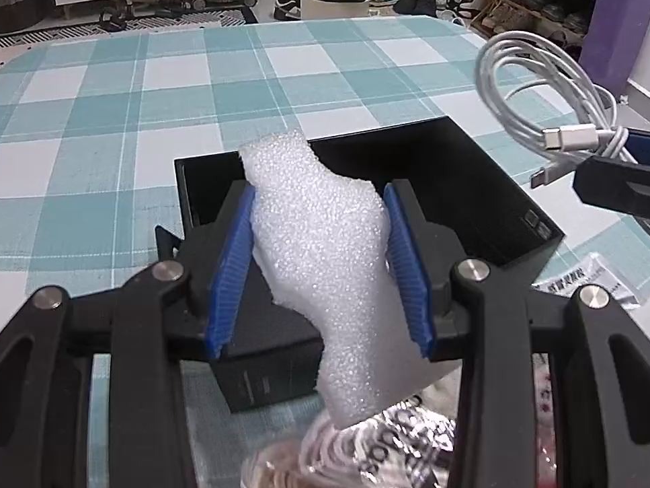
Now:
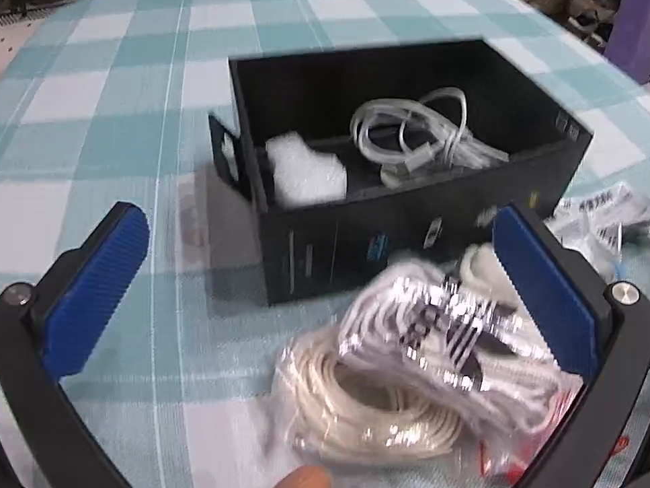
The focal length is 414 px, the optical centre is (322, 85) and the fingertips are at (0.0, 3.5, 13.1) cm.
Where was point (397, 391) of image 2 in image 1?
out of view
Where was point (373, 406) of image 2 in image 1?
out of view
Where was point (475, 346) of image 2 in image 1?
[433, 464]
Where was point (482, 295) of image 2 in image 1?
[442, 414]
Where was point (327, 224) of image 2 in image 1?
[279, 360]
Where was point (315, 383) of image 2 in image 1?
out of view
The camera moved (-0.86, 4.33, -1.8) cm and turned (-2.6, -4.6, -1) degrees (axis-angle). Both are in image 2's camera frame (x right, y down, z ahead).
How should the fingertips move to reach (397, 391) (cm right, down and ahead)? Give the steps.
Match in image 1: out of view, so can't triangulate
Depth ≈ 13.1 cm
Right of the camera ≈ 3.0 cm
Down from the camera ≈ 12.3 cm
From the fingertips = (right, down, depth) − fingertips = (3.0, 12.3, 13.1) − (0.0, 3.5, 13.1) = (3.0, 8.8, 0.0) cm
Between the fingers? no
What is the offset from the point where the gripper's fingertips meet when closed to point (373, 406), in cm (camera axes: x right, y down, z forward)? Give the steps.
Match in image 1: out of view, so can't triangulate
Depth ≈ 12.5 cm
Right of the camera ≈ 2.0 cm
Down from the camera ≈ 12.5 cm
From the fingertips = (right, down, depth) − fingertips = (2.0, 12.5, 12.5) − (0.0, 3.5, 13.1) = (2.0, 9.0, -0.6) cm
Between the fingers? no
